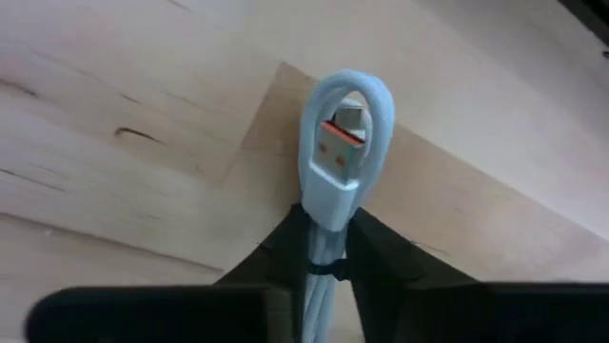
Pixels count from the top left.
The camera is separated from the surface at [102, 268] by 104 millimeters.
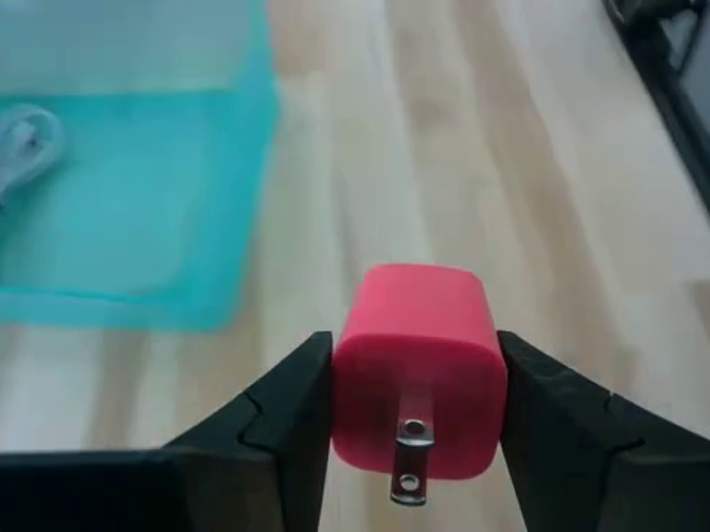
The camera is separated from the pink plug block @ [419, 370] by 90 millimeters.
